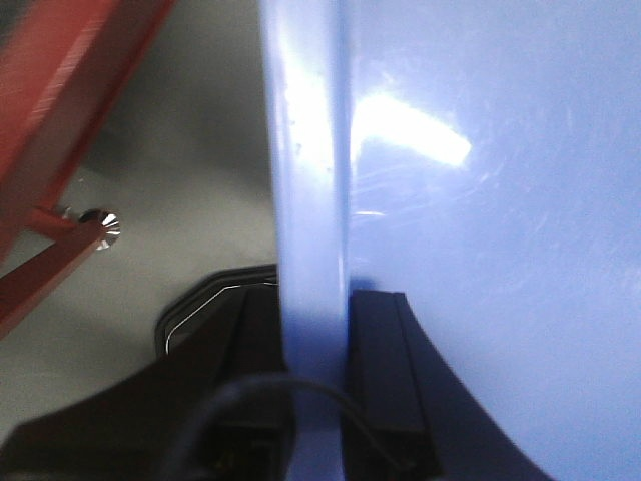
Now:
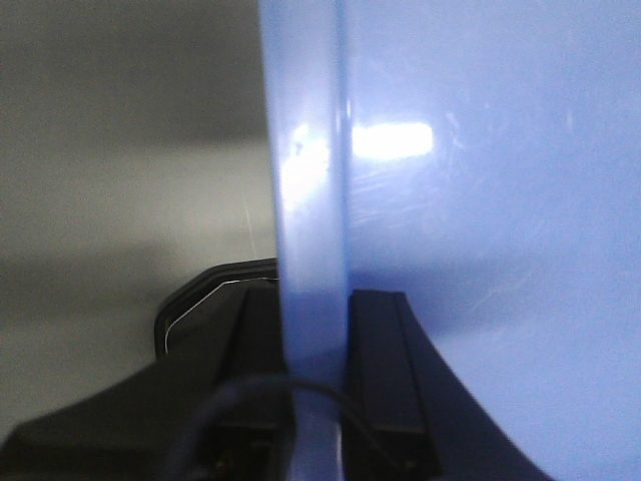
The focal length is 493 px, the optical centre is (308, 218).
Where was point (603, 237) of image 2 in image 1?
[603, 243]
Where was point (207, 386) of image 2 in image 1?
on the gripper
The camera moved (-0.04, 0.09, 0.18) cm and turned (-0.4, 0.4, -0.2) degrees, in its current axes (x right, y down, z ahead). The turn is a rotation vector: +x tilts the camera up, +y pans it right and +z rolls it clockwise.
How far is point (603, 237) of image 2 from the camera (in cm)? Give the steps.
In image 1: (603, 243)
Lens distortion: small
Without the rotation = (603, 243) rotated by (0.4, -0.4, 0.2) degrees = (598, 240)
Disparity in x = 598 - 603 = -5 px, too small to triangulate
Depth by eye: about 14.7 cm
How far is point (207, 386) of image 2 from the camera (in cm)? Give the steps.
In image 1: it moves with the camera, so can't triangulate
Depth by eye: about 7.4 cm
